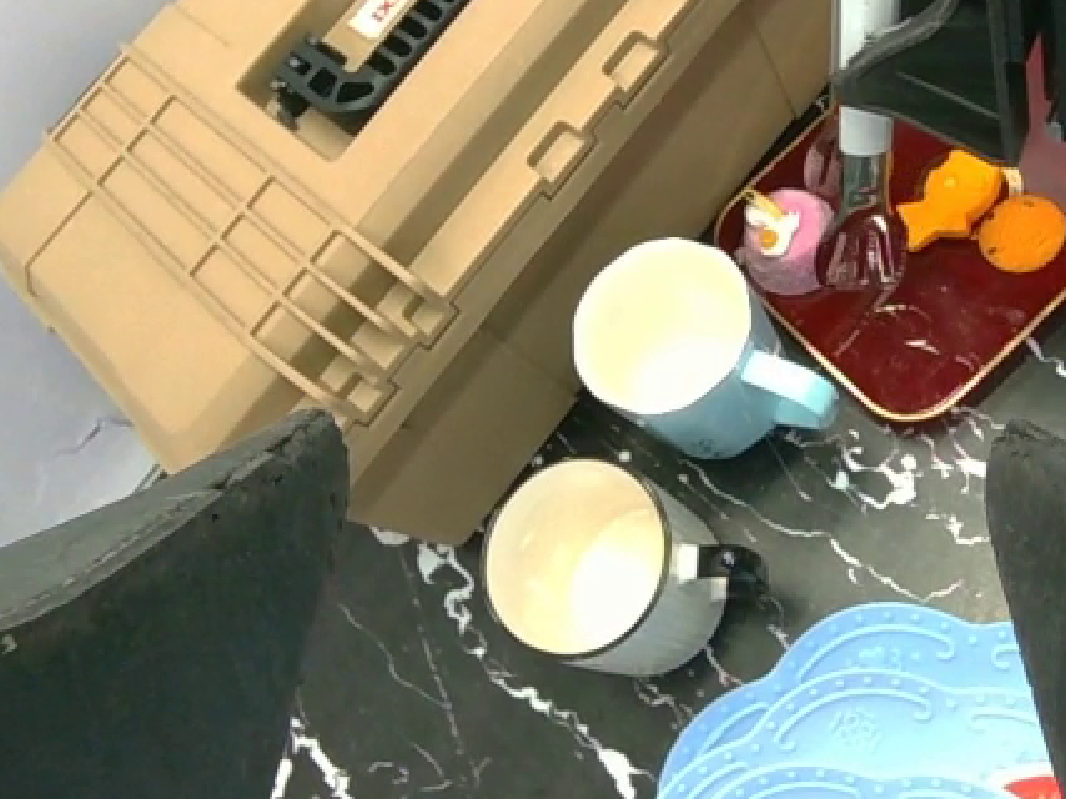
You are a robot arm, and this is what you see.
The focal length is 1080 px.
Which of the light-blue mug at pixel <680, 360> or the white mug at pixel <615, 578> has the larger y coordinate if y increases upward in the image? Answer: the light-blue mug
To spot the dark-red tray at pixel <907, 353> near the end of an edge-to-edge sweep of the photo, should the sweep begin at the right or left edge? Answer: left
